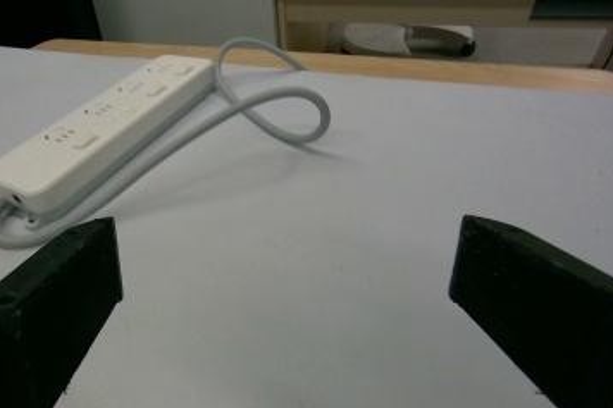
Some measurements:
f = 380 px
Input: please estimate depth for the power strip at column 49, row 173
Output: Maybe 25.5 centimeters.
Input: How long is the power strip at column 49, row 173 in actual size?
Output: 21.1 centimeters end to end.
